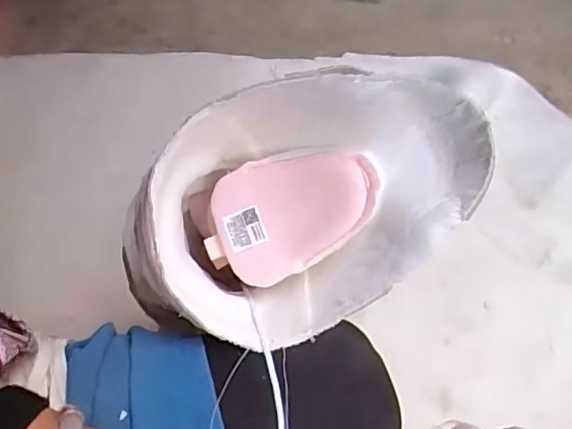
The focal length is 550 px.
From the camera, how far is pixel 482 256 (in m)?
0.839

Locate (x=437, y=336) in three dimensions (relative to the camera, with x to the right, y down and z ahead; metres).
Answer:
(0.206, 0.166, 0.750)

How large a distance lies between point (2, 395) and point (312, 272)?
0.628 feet

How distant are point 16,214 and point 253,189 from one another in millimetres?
759

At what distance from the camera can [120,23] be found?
126.7 cm

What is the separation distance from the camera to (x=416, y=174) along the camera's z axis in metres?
0.351

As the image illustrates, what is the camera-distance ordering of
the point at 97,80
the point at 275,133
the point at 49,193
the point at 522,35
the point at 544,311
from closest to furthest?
the point at 275,133 < the point at 544,311 < the point at 49,193 < the point at 97,80 < the point at 522,35

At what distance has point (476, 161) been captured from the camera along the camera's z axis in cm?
33.2

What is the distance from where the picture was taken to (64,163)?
1.020 meters

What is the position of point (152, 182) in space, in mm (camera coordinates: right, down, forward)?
(-78, -19, 324)

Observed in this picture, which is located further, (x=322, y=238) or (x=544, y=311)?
(x=544, y=311)

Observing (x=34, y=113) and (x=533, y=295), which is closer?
(x=533, y=295)

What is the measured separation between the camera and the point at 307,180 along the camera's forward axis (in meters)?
0.363

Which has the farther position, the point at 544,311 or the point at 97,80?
the point at 97,80

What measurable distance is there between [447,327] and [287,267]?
47.7 centimetres

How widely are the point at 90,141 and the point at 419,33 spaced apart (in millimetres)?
768

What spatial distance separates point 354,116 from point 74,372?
0.738 ft

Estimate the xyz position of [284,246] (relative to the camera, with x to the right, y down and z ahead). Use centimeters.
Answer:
(-0.1, 2.1, 37.0)

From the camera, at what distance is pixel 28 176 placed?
1018 mm

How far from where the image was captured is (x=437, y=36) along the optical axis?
1279 mm

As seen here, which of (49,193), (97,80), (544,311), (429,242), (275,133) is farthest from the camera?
(97,80)

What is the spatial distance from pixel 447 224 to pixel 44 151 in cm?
93.0

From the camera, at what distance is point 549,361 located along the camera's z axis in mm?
748
